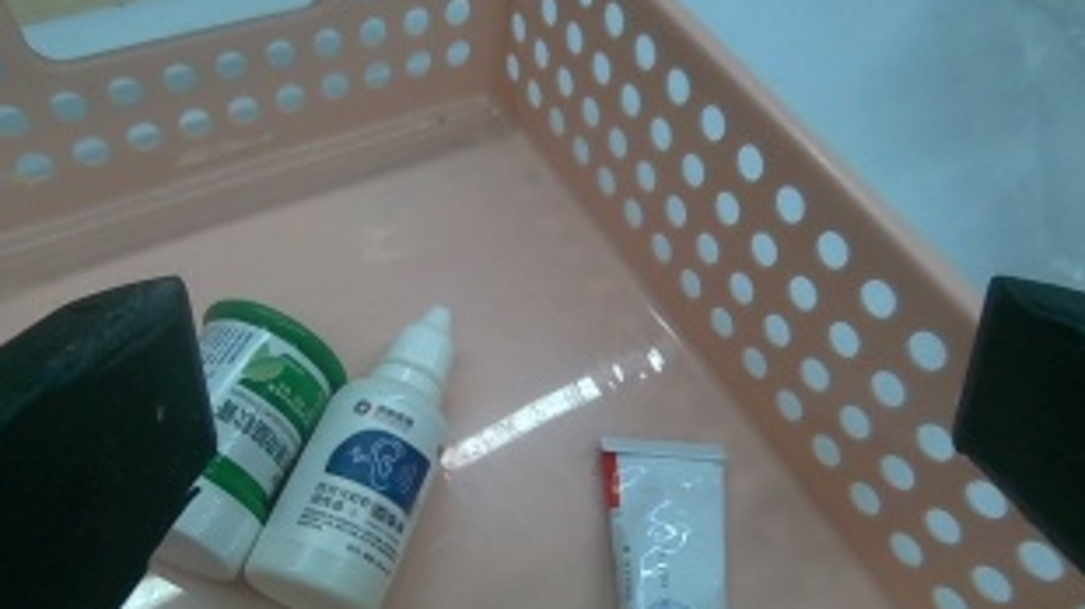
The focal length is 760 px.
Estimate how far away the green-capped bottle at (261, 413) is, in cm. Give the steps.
Real span ≈ 6.0 cm
Endpoints: (230, 579), (280, 314)
Apparent span = sqrt((280 - 230)^2 + (579 - 314)^2) = 270 px
Distance = focal length * real span / apparent span = 760 * 6.0 / 270 = 16.9 cm
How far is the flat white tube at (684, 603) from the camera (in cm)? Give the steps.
Real span ≈ 2.6 cm
Endpoints: (621, 603), (726, 603)
Apparent span = 726 - 621 = 105 px
Distance = focal length * real span / apparent span = 760 * 2.6 / 105 = 18.8 cm
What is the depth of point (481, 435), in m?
0.211
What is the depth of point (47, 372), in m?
0.063
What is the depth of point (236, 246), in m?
0.236
